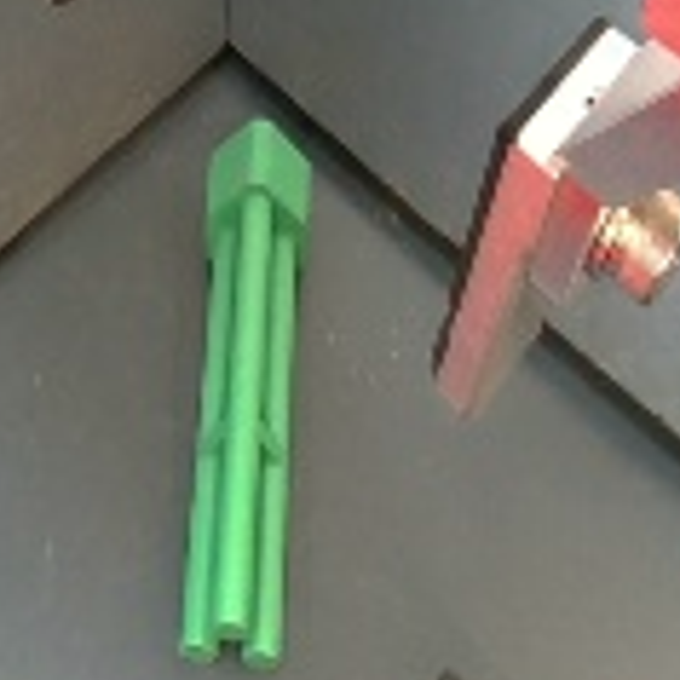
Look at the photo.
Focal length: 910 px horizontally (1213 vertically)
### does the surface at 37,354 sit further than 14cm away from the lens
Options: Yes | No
Yes

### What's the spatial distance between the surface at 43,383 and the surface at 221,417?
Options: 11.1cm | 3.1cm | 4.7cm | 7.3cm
7.3cm

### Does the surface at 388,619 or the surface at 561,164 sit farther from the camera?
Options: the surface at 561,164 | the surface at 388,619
the surface at 388,619

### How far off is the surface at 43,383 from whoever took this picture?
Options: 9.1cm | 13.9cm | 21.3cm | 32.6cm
32.6cm

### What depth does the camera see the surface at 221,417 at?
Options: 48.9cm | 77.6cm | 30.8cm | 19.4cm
30.8cm

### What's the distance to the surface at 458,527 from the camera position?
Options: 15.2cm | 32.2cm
32.2cm

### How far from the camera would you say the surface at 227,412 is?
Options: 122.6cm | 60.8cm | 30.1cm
30.1cm

